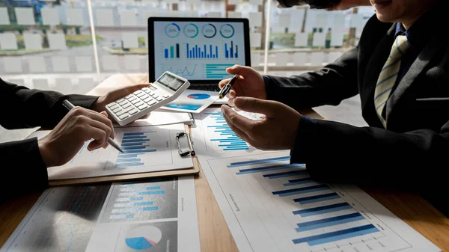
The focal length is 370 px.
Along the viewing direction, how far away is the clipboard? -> 65.5 centimetres.
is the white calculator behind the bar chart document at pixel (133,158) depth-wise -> Yep.
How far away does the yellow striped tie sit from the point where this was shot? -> 87.7 centimetres.
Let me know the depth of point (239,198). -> 60.5 centimetres.
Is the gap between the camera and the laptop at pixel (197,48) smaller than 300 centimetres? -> Yep.
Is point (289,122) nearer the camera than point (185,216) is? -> Nope.
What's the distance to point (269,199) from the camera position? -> 60.3 centimetres.
